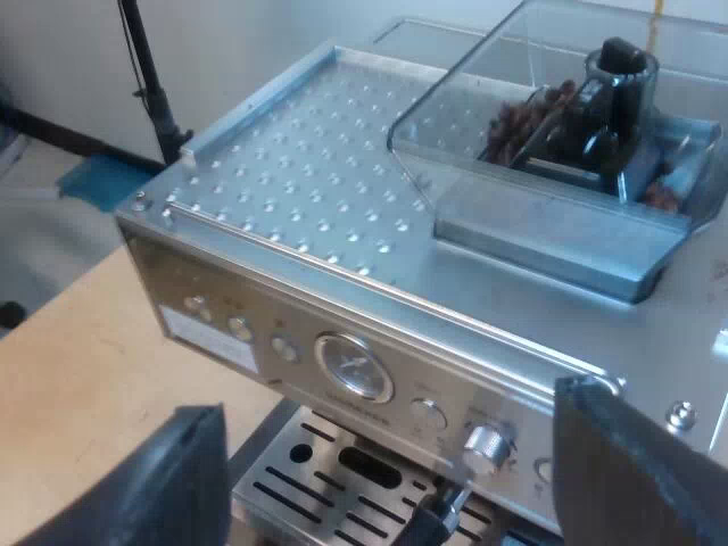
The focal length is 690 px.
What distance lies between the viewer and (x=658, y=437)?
0.303ft

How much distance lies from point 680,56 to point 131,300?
0.63 m

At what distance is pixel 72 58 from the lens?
2.16 meters

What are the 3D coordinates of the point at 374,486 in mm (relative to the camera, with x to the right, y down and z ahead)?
(0, 158, 548)

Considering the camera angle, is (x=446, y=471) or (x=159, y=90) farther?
(x=159, y=90)

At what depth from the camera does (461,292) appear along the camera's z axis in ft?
1.02

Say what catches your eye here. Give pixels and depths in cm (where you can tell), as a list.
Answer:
- slotted drip grate (330, 478): 55.5 cm
- metal knob (486, 446): 30.3 cm
- clear bean hopper (546, 137)
- espresso machine (341, 216): 36.0 cm
- dimpled metal plate (307, 171): 39.6 cm
- dark stand pole (148, 80): 127.9 cm

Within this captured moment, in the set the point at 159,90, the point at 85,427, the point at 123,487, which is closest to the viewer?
the point at 123,487

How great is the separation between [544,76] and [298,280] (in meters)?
0.19

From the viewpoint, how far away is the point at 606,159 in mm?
321

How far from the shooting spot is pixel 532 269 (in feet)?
1.04

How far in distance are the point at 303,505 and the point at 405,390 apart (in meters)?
0.26

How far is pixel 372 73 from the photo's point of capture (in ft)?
1.53

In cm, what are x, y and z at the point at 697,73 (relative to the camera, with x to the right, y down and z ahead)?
(16.7, -11.0, 36.1)

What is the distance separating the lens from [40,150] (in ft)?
8.43

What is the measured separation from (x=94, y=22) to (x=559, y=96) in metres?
1.92

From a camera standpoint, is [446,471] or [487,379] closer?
[487,379]

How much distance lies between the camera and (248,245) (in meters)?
0.35
